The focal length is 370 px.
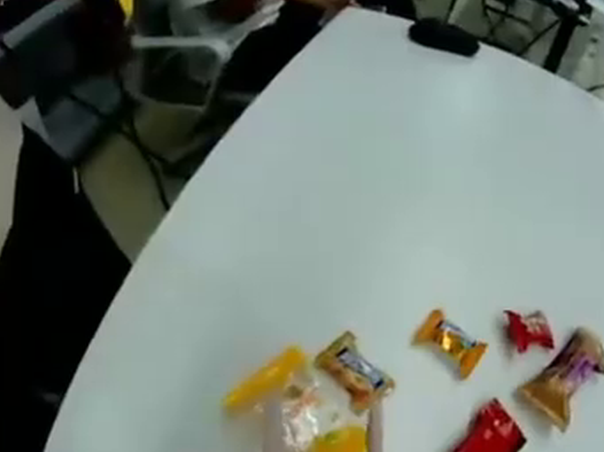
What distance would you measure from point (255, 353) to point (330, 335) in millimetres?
45

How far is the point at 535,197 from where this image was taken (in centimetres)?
29.0

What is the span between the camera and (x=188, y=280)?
23.5 centimetres

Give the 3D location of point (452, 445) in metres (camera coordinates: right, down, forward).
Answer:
(0.085, 0.121, 0.171)

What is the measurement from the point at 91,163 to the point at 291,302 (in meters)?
1.327

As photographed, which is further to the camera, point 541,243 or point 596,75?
point 596,75

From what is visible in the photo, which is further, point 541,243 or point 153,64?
point 153,64

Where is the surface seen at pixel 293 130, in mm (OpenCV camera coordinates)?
(-8, -85, 325)

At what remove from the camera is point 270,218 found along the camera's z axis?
0.868ft

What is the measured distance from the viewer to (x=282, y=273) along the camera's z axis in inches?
9.37

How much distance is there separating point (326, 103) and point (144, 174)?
1016 mm

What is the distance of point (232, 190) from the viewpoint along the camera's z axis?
281mm

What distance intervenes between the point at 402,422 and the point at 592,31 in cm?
223.2

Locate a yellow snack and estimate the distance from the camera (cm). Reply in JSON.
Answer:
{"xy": [298, 428], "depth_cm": 16.9}

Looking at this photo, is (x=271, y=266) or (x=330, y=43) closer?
(x=271, y=266)

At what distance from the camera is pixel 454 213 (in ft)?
0.895

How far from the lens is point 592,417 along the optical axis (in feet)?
0.570

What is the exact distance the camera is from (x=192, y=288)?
9.11 inches
